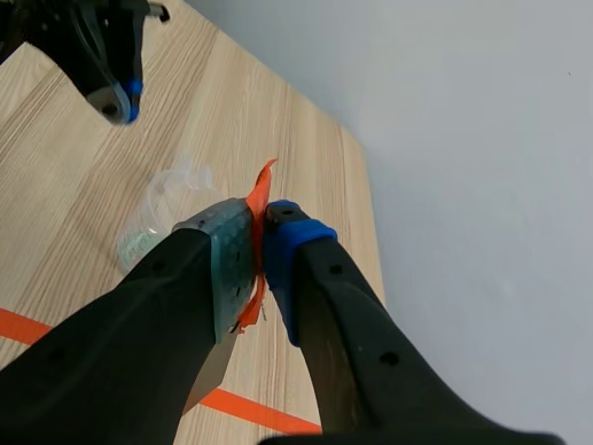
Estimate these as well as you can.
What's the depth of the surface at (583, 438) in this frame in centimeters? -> 101.0 cm.
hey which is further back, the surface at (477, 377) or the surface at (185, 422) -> The surface at (477, 377).
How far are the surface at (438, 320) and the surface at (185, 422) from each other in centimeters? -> 80.0 cm.
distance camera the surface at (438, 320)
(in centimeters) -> 106.5 cm.
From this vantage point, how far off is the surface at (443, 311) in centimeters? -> 105.3 cm.
